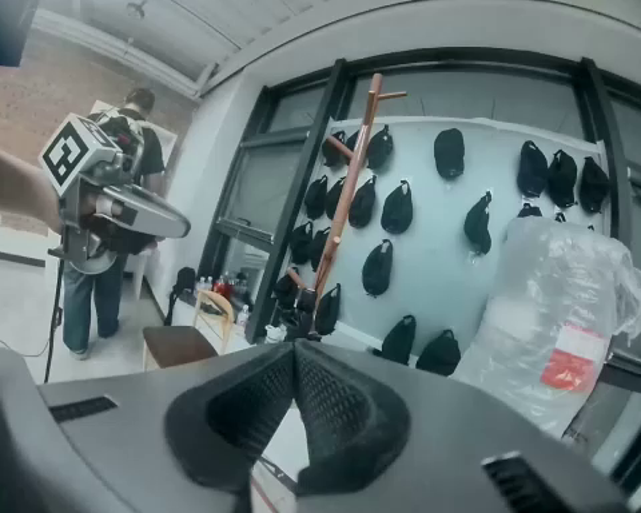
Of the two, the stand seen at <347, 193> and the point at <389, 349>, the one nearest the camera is the stand seen at <347, 193>.
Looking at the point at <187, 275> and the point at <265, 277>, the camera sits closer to the point at <265, 277>.
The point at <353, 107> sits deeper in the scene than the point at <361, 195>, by 0.24 metres.
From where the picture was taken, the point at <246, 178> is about 1.62 metres away.
